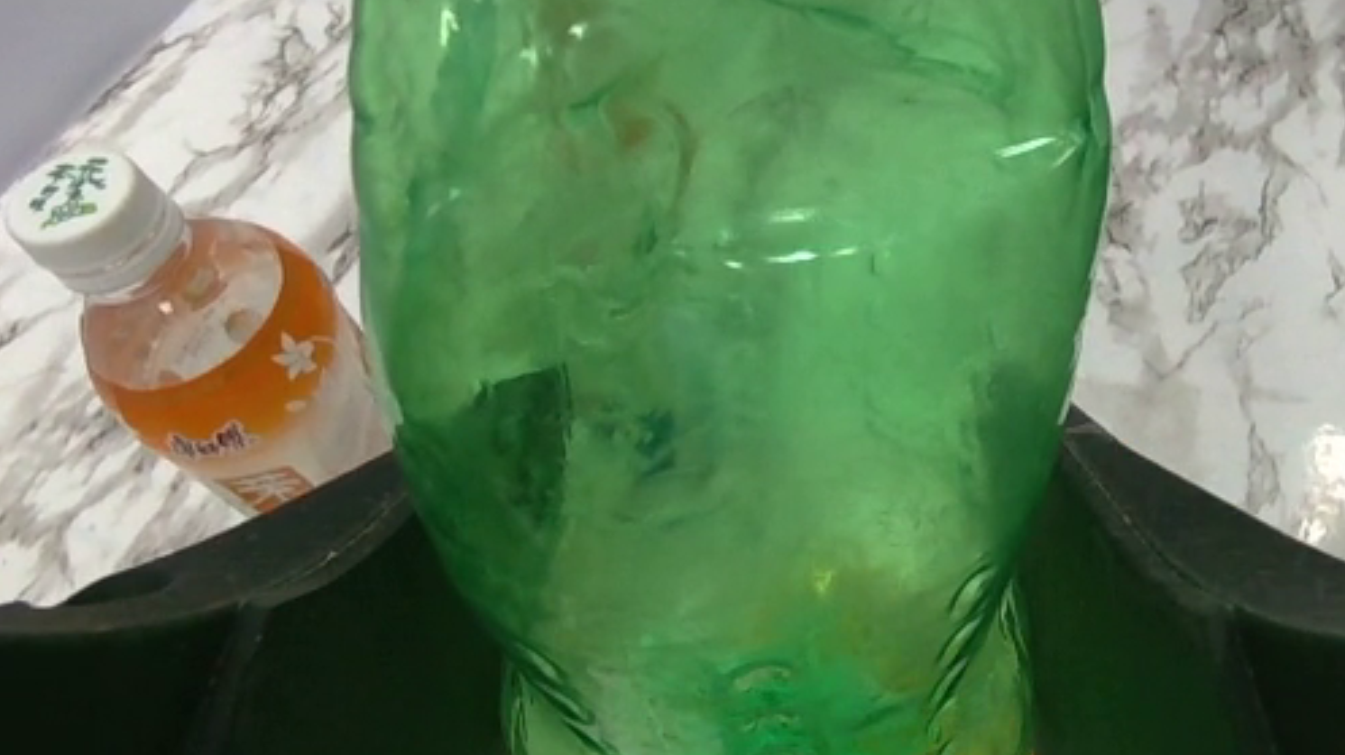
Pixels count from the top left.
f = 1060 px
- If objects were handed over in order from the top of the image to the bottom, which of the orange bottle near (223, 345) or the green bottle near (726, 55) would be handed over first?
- the green bottle
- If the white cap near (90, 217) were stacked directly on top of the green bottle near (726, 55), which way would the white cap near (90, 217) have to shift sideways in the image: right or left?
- right
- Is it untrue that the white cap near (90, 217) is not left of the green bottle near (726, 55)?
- yes
